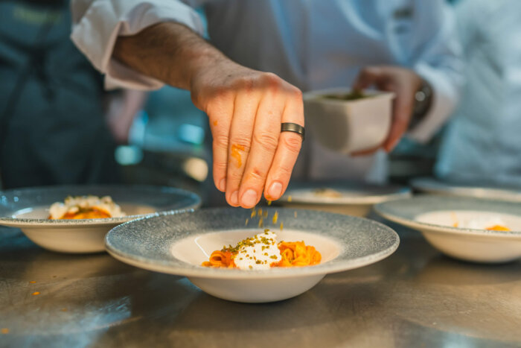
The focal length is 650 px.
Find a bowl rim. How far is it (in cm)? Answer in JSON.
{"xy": [243, 273], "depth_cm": 50.4}
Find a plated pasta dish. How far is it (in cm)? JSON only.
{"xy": [264, 254], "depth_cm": 59.5}
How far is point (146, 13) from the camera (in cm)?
74.2
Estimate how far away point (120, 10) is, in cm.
74.2
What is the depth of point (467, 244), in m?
0.668
